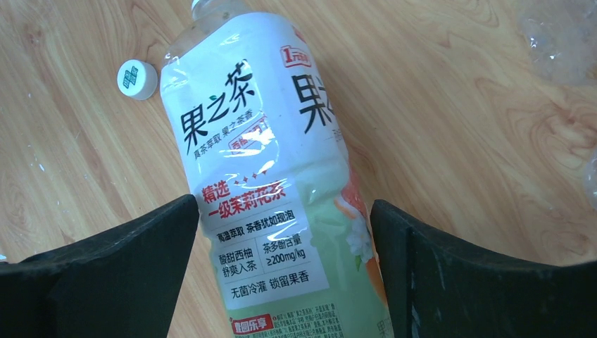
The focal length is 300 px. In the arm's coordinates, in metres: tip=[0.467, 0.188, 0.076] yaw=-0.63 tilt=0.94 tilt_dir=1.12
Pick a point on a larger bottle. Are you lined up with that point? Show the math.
Larger bottle: pixel (272, 179)
Spot straight below the gripper: (283, 203)
Gap right in the picture ≈ 0.001 m
Gap up in the picture ≈ 0.012 m
Picture right, in the arm's axes = (cos(yaw), sin(yaw)) = (cos(-0.63), sin(-0.63)) = (0.808, -0.589)
Picture up, in the arm's axes = (-sin(yaw), cos(yaw)) = (0.589, 0.808)
Move = gap right × picture right + gap up × picture up = 0.001 × (0.808, -0.589) + 0.012 × (0.589, 0.808) = (0.008, 0.009) m
New position = tip + move = (0.467, 0.188) + (0.008, 0.009) = (0.475, 0.197) m
Length of the move = √(0.008² + 0.009²) = 0.012 m
Lined up (within 0.02 m)? 0.012 < 0.02, so yes
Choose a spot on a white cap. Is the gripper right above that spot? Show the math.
White cap: pixel (137, 74)
Spot straight below the gripper: (283, 203)
Gap right in the picture ≈ -0.131 m
Gap up in the picture ≈ 0.095 m
Picture right, in the arm's axes = (cos(yaw), sin(yaw)) = (cos(-0.63), sin(-0.63)) = (0.808, -0.589)
Picture up, in the arm's axes = (-sin(yaw), cos(yaw)) = (0.589, 0.808)
Move = gap right × picture right + gap up × picture up = -0.131 × (0.808, -0.589) + 0.095 × (0.589, 0.808) = (-0.050, 0.154) m
New position = tip + move = (0.467, 0.188) + (-0.050, 0.154) = (0.417, 0.342) m
Length of the move = √((-0.050)² + 0.154²) = 0.162 m
Lined up (within 0.02 m)? 0.162 ≥ 0.02, so no
